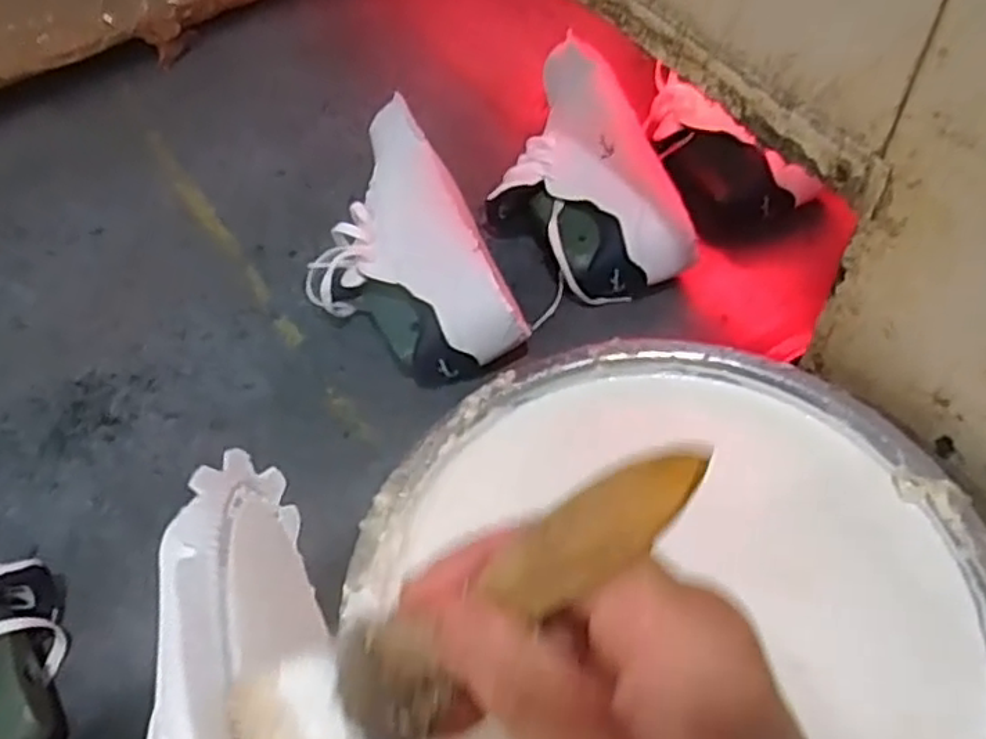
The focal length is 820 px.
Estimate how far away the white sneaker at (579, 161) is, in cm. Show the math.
Edges: (567, 33), (678, 276)
Actual size across the line of sight ≈ 23.7 cm
Size in pixels = √((678 - 567)² + (276 - 33)²) = 267 px
Depth = focal length × actual size / size in pixels = 820 × 23.7 / 267 = 72.8 cm
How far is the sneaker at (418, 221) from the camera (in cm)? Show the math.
Edges: (375, 114), (520, 347)
Actual size across the line of sight ≈ 22.8 cm
Size in pixels = √((520 - 375)² + (347 - 114)²) = 274 px
Depth = focal length × actual size / size in pixels = 820 × 22.8 / 274 = 68.2 cm
